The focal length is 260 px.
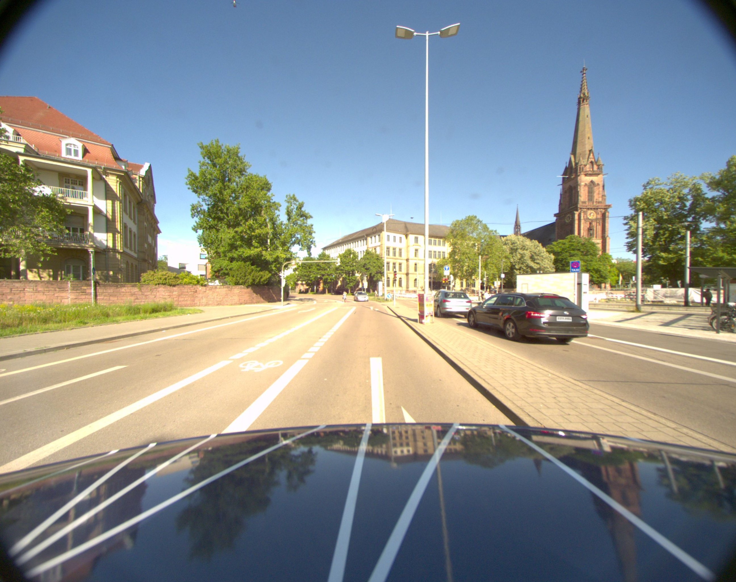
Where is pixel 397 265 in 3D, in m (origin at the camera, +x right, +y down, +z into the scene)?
(8.77, -8.63, 79.30)

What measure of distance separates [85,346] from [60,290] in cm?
1711

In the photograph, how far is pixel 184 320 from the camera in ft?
49.3

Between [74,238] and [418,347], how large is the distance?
37250 mm

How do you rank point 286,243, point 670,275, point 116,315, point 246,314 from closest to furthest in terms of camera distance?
1. point 116,315
2. point 246,314
3. point 286,243
4. point 670,275

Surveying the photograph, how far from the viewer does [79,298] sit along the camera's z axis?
64.3 ft

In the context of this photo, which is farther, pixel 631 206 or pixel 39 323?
pixel 631 206

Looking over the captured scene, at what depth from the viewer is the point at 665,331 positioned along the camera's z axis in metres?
10.6

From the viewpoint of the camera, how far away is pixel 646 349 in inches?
301

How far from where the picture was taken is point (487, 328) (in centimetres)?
918

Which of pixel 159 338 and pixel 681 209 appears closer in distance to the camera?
pixel 159 338

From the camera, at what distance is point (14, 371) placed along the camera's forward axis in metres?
6.17

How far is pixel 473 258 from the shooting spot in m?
61.9

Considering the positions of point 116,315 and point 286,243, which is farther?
point 286,243

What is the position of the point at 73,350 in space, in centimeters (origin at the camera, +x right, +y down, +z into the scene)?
(-932, 177, 814)

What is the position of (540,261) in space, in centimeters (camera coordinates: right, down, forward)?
(4192, -780, 6324)

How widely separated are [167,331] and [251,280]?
64.5 ft

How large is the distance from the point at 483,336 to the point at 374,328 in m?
4.54

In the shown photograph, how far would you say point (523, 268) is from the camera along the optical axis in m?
64.0

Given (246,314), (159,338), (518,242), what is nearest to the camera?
(159,338)

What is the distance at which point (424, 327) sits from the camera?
10505 mm

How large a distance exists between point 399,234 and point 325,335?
239 ft

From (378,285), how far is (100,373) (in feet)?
209
